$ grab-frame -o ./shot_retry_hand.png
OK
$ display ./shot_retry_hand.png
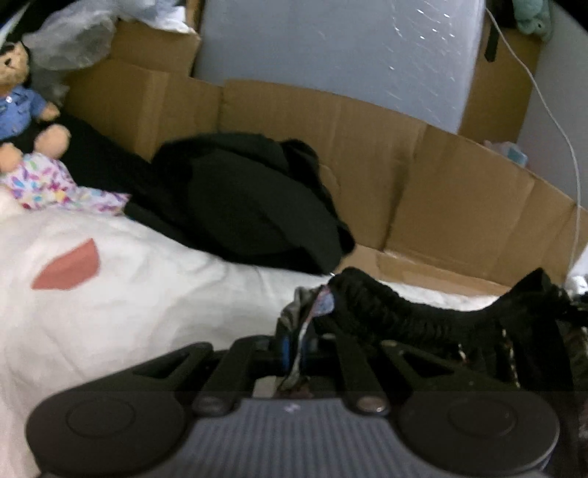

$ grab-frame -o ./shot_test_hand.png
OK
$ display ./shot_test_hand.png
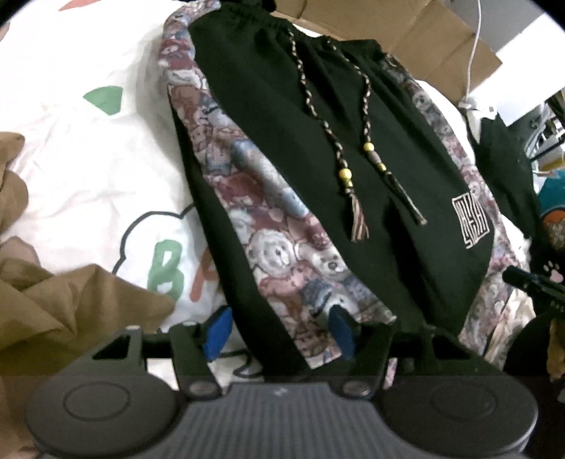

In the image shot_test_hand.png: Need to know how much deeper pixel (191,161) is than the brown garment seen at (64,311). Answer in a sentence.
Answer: The range offset of pixel (191,161) beyond the brown garment seen at (64,311) is 3.0 in.
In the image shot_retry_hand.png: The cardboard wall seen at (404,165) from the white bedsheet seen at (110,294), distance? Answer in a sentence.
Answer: A string stretched from the cardboard wall seen at (404,165) to the white bedsheet seen at (110,294) would measure 14.8 in.
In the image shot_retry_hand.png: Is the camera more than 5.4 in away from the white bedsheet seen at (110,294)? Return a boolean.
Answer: True
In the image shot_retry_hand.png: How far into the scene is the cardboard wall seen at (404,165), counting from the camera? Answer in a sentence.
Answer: In camera coordinates, the cardboard wall seen at (404,165) has a depth of 13.2 in.
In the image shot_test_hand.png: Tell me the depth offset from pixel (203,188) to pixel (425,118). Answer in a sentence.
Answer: Pixel (425,118) is more remote from the camera than pixel (203,188) by 6.3 in.
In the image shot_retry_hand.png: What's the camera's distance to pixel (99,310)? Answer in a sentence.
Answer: The camera sees pixel (99,310) at a depth of 7.3 in.
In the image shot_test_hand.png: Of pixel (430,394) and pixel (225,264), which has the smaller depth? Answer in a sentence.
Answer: Between pixel (430,394) and pixel (225,264), the one closer to the camera is pixel (430,394).
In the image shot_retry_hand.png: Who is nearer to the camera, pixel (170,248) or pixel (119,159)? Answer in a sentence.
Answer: When pixel (170,248) and pixel (119,159) are compared by distance to the camera, the closer is pixel (170,248).
